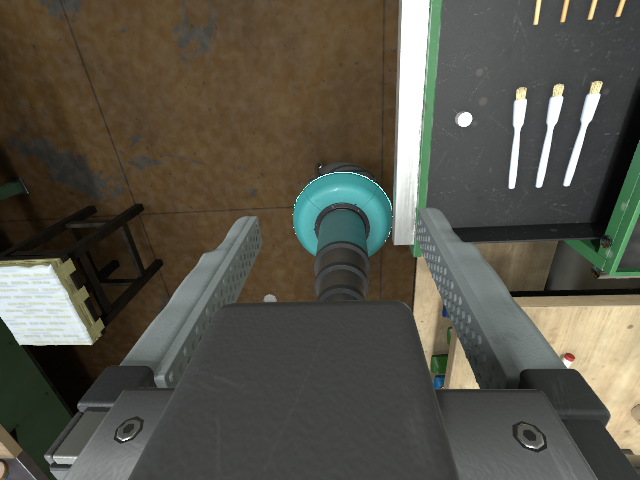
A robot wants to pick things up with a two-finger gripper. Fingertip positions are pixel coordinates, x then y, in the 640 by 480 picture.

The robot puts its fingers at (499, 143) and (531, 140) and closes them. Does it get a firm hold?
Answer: Yes

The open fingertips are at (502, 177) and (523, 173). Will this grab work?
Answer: No

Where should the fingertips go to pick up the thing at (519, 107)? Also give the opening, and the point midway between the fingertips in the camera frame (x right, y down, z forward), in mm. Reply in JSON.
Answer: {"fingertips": [[504, 143], [526, 139]], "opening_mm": 34, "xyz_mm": [325, -164, 538]}

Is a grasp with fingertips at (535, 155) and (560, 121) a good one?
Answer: No

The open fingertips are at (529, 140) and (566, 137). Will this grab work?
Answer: Yes

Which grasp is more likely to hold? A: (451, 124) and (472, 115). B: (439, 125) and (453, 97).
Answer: A

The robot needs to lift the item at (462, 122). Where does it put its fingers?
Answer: [[454, 131], [469, 104]]

